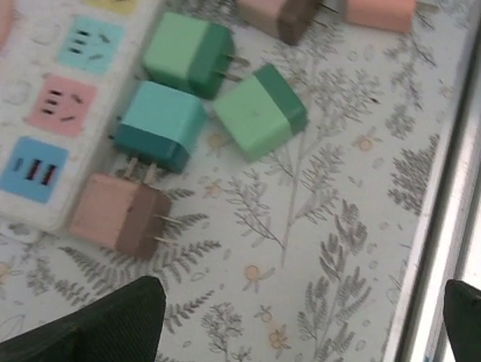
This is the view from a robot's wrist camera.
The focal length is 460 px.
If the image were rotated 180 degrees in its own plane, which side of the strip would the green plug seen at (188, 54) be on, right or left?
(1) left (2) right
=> (1) left
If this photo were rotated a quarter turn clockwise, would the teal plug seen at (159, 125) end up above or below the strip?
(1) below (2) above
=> (1) below
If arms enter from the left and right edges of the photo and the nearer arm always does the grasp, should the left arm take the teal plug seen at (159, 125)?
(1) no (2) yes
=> (2) yes
